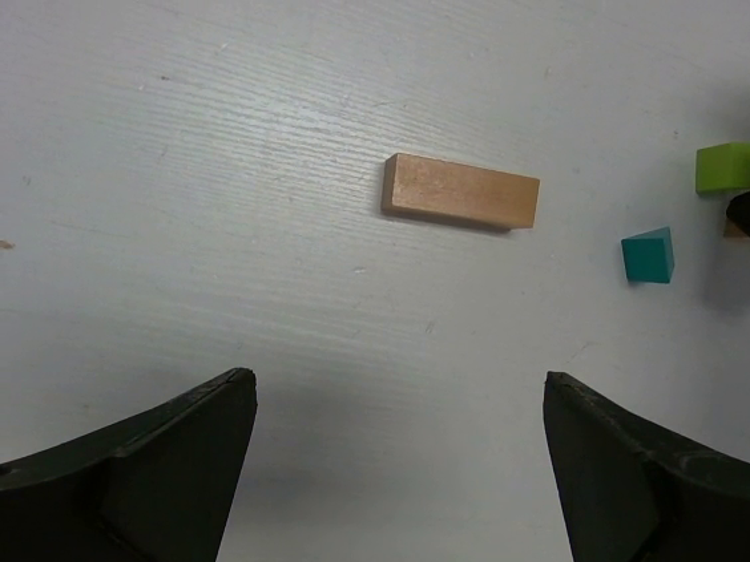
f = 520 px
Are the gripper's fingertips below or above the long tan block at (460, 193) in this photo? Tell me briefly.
The gripper's fingertips appear below the long tan block at (460, 193) in the photo.
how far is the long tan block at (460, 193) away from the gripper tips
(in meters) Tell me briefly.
0.133 meters, roughly.
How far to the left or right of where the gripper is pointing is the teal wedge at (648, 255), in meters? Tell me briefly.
0.136 meters right, approximately.
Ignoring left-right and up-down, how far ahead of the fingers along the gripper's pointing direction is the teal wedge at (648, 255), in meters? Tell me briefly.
Estimated 0.136 meters.
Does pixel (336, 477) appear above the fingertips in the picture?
No.
